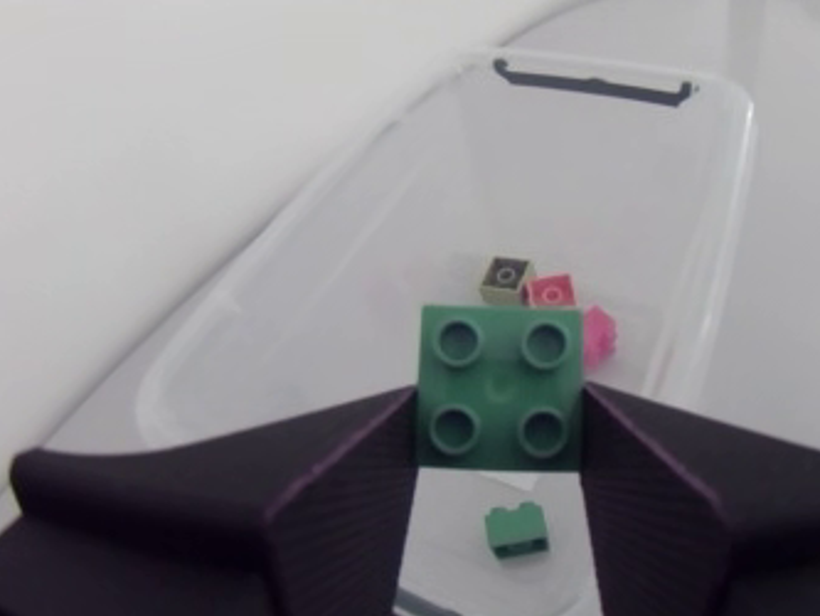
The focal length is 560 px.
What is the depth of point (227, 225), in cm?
49.2
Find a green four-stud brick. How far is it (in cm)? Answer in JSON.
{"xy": [501, 380], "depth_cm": 9.8}
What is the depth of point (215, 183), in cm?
46.4
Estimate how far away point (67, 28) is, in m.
0.296
